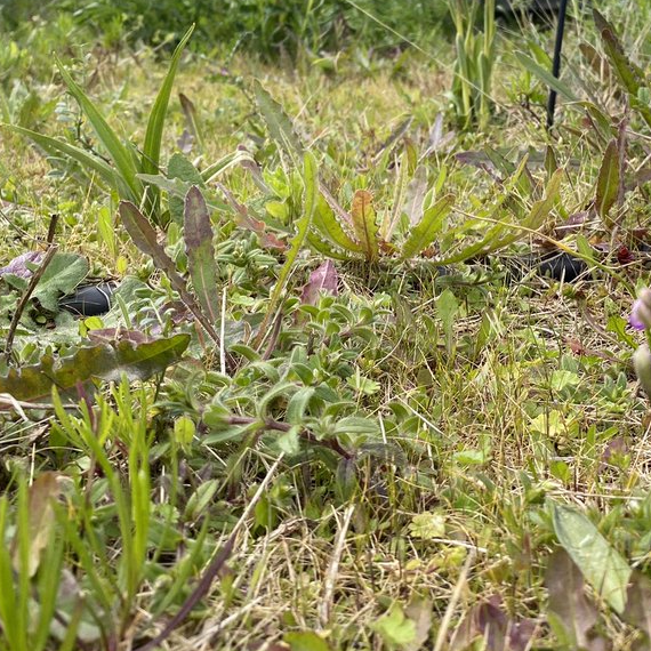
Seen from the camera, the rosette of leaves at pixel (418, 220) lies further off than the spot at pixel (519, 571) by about 0.18 m.
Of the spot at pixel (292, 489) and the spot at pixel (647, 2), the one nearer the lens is the spot at pixel (292, 489).
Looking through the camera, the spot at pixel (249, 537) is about 0.45 m away.
